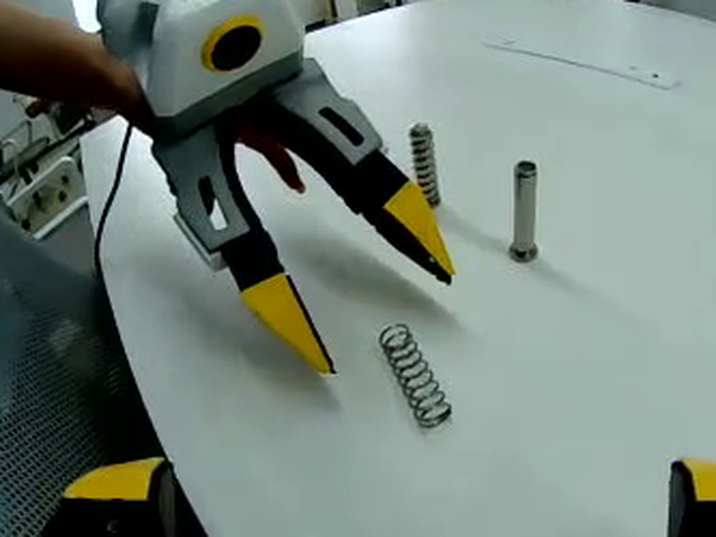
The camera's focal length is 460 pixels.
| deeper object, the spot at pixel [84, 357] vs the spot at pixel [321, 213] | spot at pixel [321, 213] |
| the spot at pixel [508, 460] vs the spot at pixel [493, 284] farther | spot at pixel [493, 284] |
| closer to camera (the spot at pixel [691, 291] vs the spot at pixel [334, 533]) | spot at pixel [334, 533] |
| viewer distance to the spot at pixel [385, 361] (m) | 0.214 |
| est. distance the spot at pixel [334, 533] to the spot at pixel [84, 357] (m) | 0.202 |
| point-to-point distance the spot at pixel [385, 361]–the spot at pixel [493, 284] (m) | 0.073 |
